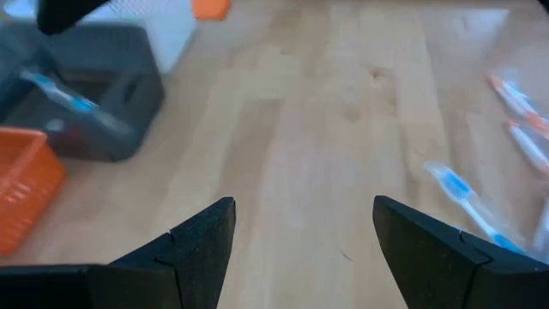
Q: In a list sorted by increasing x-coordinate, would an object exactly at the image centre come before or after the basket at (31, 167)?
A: after
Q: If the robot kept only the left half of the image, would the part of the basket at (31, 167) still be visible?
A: yes
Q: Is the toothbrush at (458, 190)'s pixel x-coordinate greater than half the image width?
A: yes
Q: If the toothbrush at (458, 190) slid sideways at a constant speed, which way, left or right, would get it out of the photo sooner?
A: right
